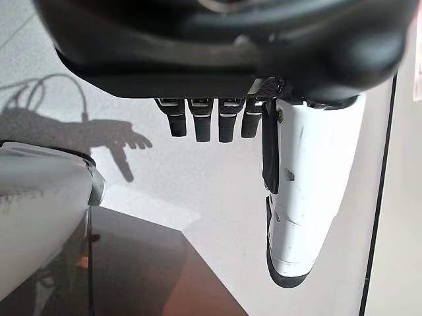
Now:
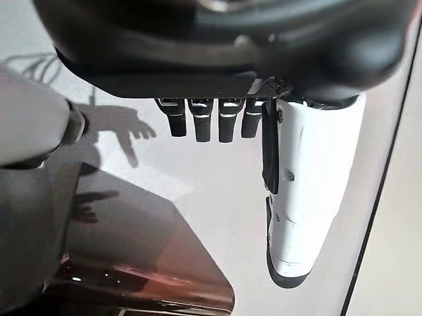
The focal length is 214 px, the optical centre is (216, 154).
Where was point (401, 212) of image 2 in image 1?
[403, 214]
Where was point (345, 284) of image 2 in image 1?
[358, 291]
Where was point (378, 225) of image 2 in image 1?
[383, 228]
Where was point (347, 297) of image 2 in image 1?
[361, 306]
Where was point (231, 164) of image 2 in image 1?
[235, 185]
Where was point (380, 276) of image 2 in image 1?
[392, 280]
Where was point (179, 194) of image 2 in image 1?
[187, 223]
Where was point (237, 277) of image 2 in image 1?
[250, 300]
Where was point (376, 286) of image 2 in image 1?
[389, 291]
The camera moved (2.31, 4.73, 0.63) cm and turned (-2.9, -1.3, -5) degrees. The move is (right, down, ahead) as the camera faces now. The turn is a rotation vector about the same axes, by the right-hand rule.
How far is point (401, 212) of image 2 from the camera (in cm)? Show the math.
Match in image 1: (403, 214)
Lens distortion: small
With the camera's turn undone = (403, 214) rotated by (2.9, 1.3, 5) degrees = (403, 220)
Disparity in y = 220 - 212 = 8 px, too small to triangulate
Depth by eye ~ 137.2 cm
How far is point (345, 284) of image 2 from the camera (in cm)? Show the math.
Match in image 1: (358, 291)
Lens distortion: small
With the camera's turn undone = (358, 291) rotated by (2.9, 1.3, 5) degrees = (349, 290)
Disparity in y = 290 - 284 = 6 px, too small to triangulate
Depth by eye ~ 138.0 cm
